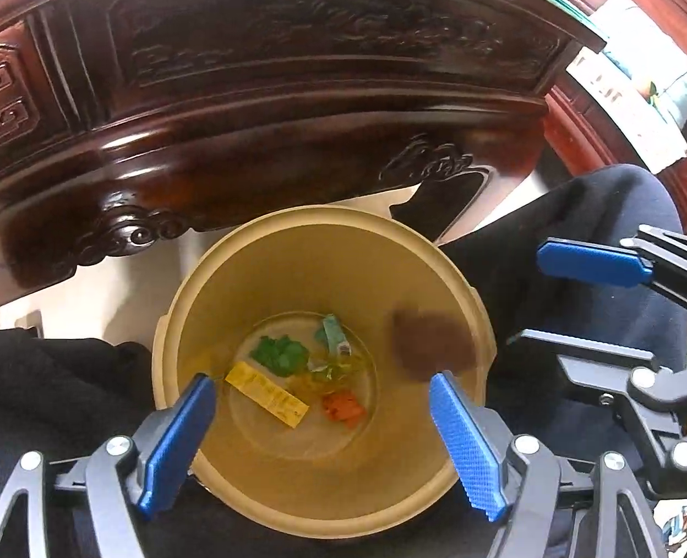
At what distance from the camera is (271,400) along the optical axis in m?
0.430

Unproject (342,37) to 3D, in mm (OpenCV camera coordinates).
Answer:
(2, -159, 181)

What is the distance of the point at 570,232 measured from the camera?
0.216m

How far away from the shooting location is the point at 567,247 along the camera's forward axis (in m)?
0.131

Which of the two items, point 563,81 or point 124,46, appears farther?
point 563,81

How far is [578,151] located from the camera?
598 millimetres

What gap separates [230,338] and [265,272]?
12.4 cm

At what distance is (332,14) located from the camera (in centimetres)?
16.0

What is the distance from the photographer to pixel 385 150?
292 millimetres

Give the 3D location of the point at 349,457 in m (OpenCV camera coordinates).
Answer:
(0.010, 0.221, 0.379)

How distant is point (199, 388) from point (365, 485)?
243mm

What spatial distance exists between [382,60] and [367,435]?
16.78 inches

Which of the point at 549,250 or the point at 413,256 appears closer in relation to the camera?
the point at 549,250

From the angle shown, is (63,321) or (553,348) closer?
(553,348)

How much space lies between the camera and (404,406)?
0.381 m

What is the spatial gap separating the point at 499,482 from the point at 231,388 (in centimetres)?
43.0

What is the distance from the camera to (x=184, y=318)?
23.2 cm

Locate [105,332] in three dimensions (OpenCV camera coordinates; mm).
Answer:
(-378, 83, 440)

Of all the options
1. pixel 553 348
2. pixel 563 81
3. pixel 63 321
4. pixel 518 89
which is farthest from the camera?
pixel 563 81

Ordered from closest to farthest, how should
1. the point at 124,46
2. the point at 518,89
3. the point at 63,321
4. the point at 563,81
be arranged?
the point at 124,46 < the point at 518,89 < the point at 63,321 < the point at 563,81

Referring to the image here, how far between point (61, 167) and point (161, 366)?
6.21 inches

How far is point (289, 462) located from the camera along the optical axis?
38.1 centimetres

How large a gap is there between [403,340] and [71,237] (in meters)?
0.358
